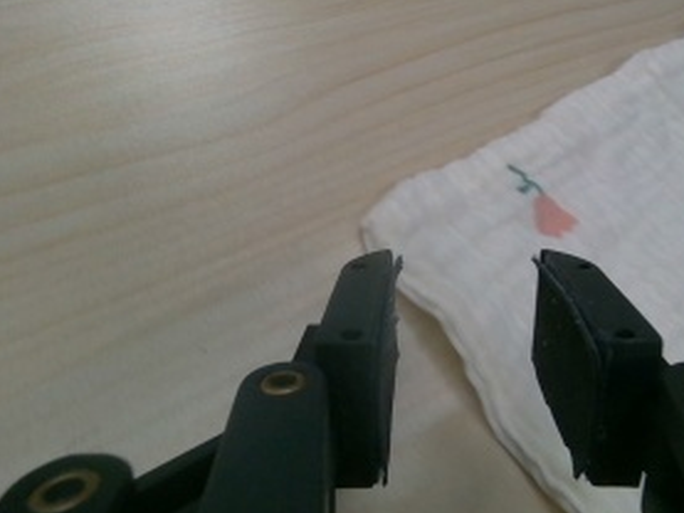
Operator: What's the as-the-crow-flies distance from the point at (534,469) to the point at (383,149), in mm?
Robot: Approx. 100 mm.
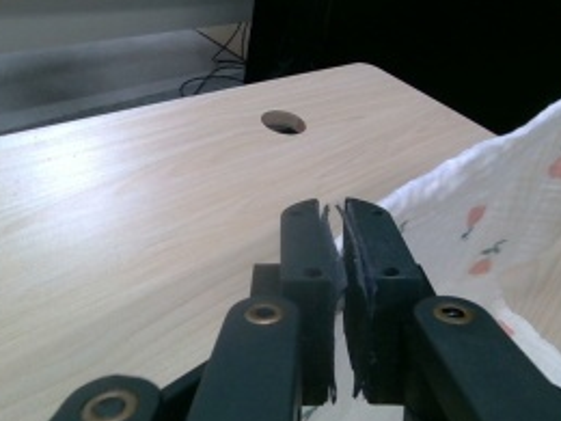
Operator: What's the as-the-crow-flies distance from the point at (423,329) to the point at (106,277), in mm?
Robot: Approx. 277 mm.
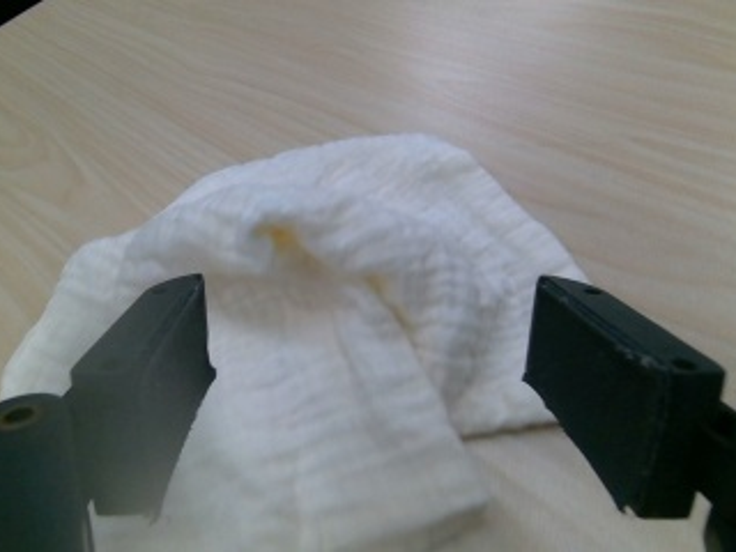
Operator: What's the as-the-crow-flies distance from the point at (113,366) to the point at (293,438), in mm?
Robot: Approx. 114 mm.
